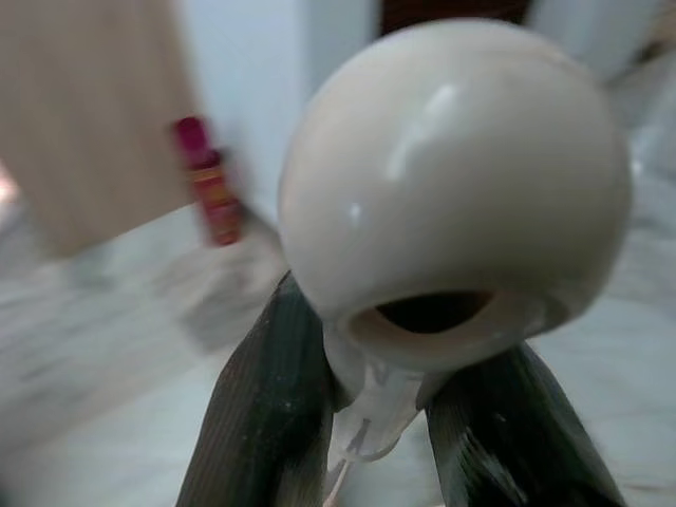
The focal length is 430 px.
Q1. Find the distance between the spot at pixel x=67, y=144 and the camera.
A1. Estimated at 88.8 centimetres.

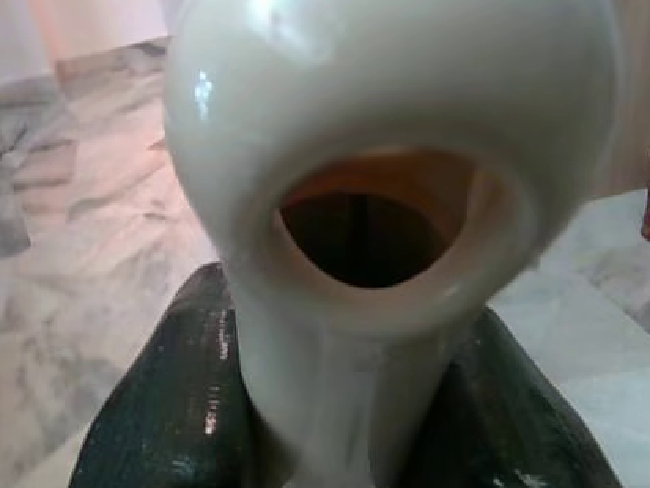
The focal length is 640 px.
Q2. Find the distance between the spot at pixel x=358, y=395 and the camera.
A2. Estimated at 6.1 centimetres.

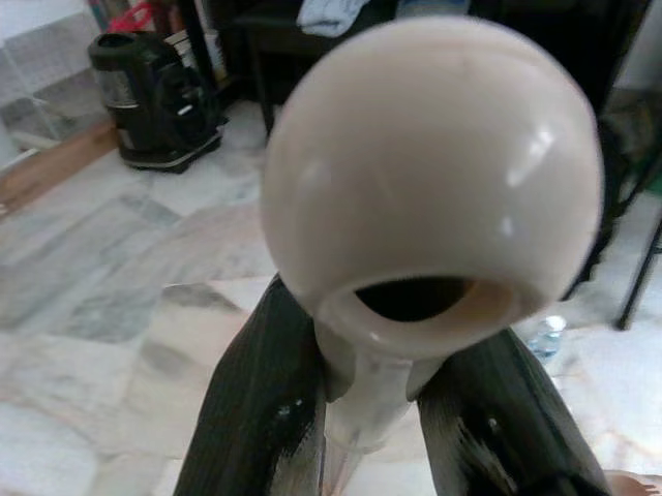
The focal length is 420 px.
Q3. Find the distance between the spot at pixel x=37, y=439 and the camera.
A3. Estimated at 79.9 centimetres.

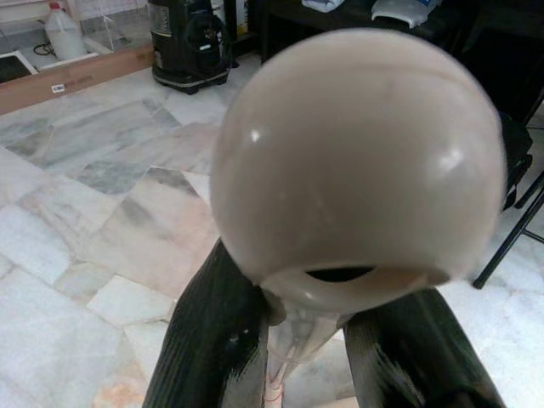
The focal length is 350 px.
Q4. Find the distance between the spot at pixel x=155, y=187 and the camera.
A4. Estimated at 109.8 centimetres.

